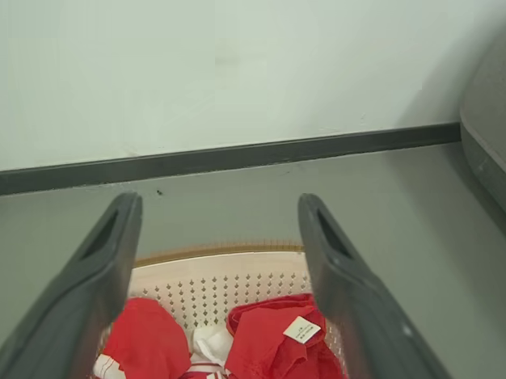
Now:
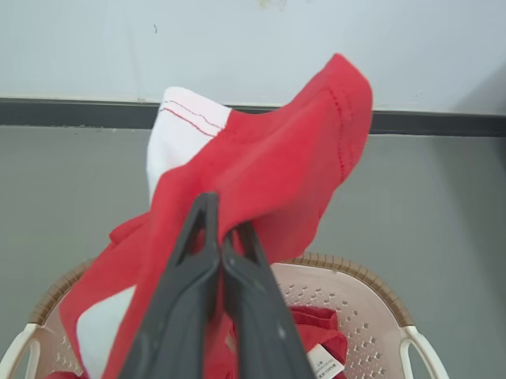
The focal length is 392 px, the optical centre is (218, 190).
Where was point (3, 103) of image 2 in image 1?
[17, 174]
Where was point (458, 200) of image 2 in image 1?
[416, 199]
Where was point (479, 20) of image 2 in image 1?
[391, 50]
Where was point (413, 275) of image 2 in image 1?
[386, 266]
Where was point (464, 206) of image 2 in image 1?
[422, 203]
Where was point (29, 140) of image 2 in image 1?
[41, 202]
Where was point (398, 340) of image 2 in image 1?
hidden
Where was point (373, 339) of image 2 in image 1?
hidden
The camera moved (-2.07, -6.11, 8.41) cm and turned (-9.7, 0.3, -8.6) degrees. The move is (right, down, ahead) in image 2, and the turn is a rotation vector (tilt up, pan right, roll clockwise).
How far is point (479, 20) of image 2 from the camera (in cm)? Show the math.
Same point in image 1: (391, 50)
Lens distortion: too large to triangulate
Estimated depth ≈ 46.0 cm
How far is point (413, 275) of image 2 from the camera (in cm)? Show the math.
Same point in image 1: (386, 266)
Lens distortion: small
Corrected for the turn = (386, 266) rotated by (9.7, -0.3, 8.6) degrees = (372, 222)
Parallax in y = 222 − 275 = -53 px
Pixels from centre = 222 − 190 = 32 px
Depth = (focal length × move down − pixels from centre × move ahead) / parallax = (392 × (-6.11) − 32 × 8.41) / (-53) = (-2395.12 − 269.12) / (-53) = -2664.24 / (-53) = 50.3 cm
